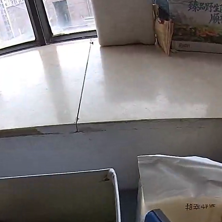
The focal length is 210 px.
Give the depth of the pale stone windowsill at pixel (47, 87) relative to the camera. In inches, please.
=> Roughly 14.7 in.
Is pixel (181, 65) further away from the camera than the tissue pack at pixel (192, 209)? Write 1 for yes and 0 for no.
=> 1
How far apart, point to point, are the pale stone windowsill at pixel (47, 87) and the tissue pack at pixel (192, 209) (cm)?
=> ~31.0 cm
